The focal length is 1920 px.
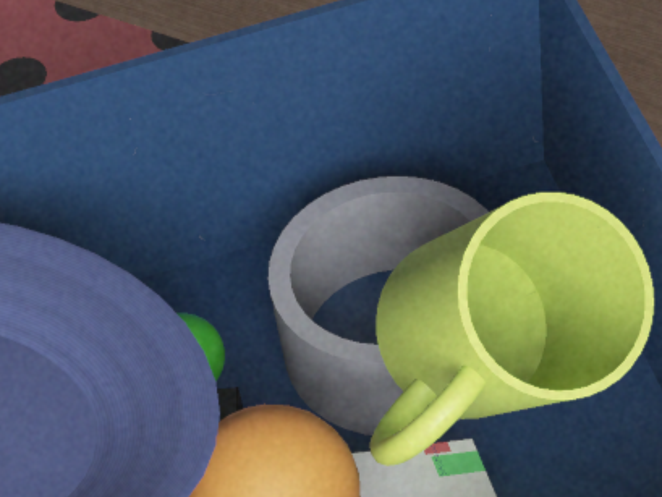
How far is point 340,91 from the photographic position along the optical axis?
765mm

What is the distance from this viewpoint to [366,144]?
0.791 metres

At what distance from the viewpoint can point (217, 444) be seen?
63.0 cm

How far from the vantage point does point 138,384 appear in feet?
2.178

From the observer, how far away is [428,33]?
75.5cm

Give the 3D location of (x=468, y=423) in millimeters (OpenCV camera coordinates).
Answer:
(53, 68, 745)

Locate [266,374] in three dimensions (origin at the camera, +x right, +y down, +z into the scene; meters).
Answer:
(-0.026, 0.051, 0.771)

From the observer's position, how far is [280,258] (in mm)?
746

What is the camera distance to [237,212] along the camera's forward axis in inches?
31.43

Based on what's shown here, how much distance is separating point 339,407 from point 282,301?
4.7 cm

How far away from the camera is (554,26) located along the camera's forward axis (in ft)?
2.454

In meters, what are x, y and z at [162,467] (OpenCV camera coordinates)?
(-0.055, 0.072, 0.627)

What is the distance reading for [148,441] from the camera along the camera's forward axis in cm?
64.2
